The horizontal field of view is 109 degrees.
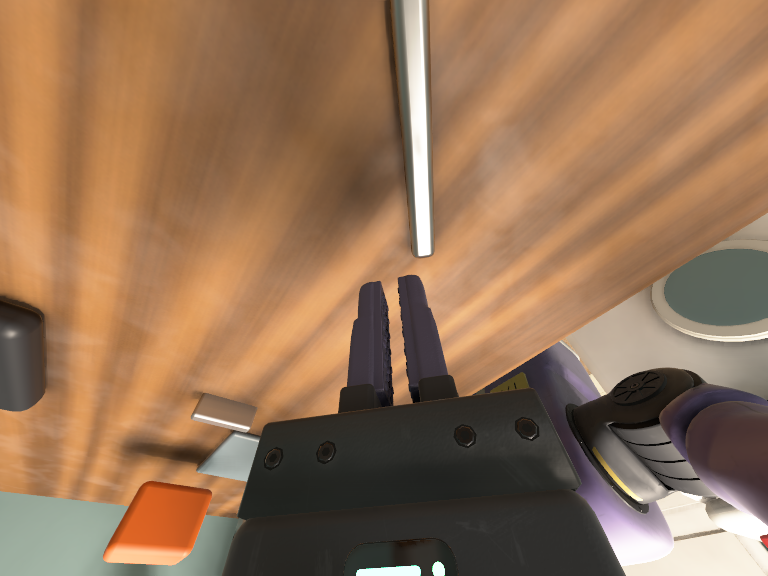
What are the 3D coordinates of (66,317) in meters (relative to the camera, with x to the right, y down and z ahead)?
(-0.237, 0.022, 0.204)

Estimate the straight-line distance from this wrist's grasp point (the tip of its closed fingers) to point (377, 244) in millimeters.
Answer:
54

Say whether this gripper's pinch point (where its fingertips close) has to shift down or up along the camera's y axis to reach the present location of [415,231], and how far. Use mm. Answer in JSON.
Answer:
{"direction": "up", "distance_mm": 35}

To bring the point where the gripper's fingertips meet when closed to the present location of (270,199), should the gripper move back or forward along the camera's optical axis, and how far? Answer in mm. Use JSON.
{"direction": "forward", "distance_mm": 24}

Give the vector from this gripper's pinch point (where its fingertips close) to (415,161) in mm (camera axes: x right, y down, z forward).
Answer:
(12, -64, 5)

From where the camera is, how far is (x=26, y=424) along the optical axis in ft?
0.973

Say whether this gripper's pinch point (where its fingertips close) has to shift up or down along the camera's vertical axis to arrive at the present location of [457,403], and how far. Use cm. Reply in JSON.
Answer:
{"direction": "down", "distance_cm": 2.6}

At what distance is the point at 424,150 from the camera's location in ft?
0.434

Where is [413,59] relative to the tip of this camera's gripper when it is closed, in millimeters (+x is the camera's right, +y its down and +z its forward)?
(8, -95, -19)

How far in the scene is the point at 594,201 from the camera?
16.2 centimetres

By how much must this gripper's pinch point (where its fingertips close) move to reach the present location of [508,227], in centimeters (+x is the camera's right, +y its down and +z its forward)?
(7.4, -4.0, 4.0)

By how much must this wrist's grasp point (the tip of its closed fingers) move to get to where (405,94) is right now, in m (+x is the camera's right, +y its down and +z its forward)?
(0.005, -0.086, -0.012)

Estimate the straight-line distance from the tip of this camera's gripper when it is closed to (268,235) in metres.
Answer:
0.091

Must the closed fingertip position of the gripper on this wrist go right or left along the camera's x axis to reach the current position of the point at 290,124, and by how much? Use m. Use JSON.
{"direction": "left", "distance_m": 0.049}

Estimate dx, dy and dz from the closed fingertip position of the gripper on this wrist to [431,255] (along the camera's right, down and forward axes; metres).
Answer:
(0.026, -0.022, 0.040)

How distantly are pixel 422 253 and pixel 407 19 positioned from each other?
10.4 centimetres

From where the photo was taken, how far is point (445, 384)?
7.8cm

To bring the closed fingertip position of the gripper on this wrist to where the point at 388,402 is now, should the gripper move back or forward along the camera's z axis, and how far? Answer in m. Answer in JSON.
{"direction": "back", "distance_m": 0.042}
